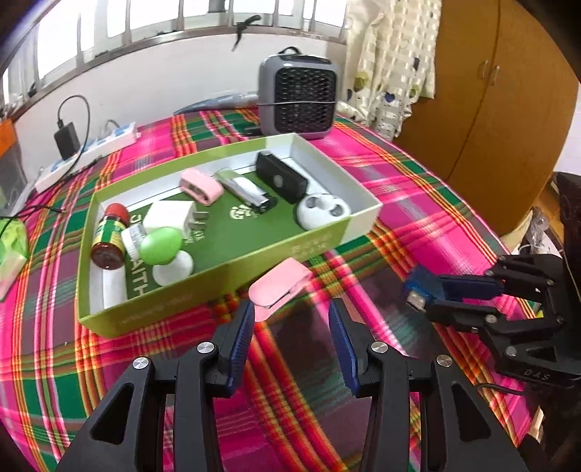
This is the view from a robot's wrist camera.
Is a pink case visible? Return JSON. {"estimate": true}
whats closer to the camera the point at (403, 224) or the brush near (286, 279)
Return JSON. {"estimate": null}
